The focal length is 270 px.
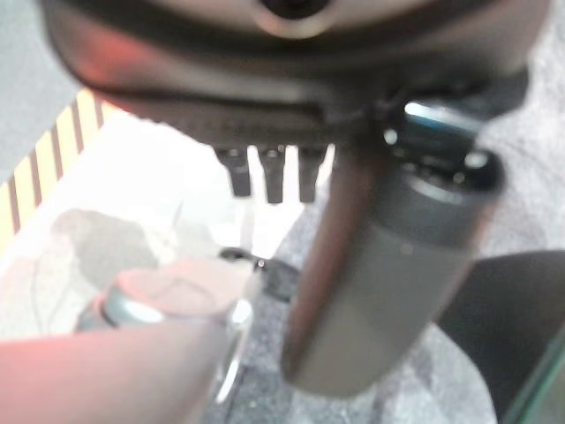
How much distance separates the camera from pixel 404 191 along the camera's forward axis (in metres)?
0.05

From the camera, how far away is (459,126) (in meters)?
0.05

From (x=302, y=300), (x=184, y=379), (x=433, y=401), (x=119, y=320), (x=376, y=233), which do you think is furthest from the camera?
(x=433, y=401)

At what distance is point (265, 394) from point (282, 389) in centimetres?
3.2

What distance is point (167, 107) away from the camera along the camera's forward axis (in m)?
0.05

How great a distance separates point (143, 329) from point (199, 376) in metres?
0.04

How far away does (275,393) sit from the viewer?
47.5cm

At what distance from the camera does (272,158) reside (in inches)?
4.96

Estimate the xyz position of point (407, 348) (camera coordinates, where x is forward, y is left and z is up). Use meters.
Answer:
(0.072, -0.030, -0.034)

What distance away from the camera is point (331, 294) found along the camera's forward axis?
0.07 metres

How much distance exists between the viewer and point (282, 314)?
0.50 metres

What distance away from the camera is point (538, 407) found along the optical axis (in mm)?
174

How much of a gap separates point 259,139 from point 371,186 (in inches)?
1.26

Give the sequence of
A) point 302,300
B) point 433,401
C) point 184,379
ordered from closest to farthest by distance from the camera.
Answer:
1. point 302,300
2. point 184,379
3. point 433,401

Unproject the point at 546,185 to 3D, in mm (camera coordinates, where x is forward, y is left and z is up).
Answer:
(610, -581, 83)

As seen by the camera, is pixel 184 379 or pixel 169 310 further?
pixel 169 310

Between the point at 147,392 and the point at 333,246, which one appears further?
the point at 147,392

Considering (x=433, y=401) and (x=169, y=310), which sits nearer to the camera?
(x=169, y=310)

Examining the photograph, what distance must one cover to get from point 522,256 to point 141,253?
0.58 meters

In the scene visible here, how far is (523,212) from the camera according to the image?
0.60m

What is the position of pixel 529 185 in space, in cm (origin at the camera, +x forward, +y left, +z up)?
(60.4, -53.3, 8.0)

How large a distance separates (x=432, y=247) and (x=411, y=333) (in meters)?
0.03

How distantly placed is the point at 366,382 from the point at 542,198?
2.485 ft
